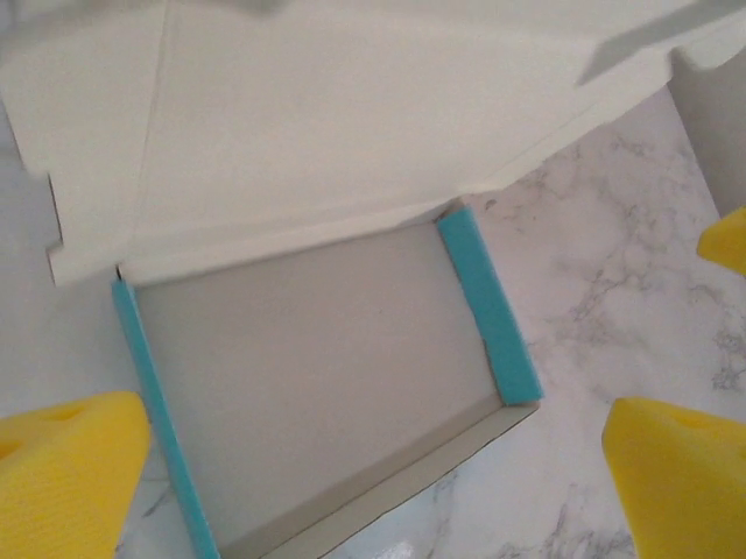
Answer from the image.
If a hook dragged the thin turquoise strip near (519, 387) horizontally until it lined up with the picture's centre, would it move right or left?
Left

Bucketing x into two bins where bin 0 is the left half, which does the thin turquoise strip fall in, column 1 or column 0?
Column 1

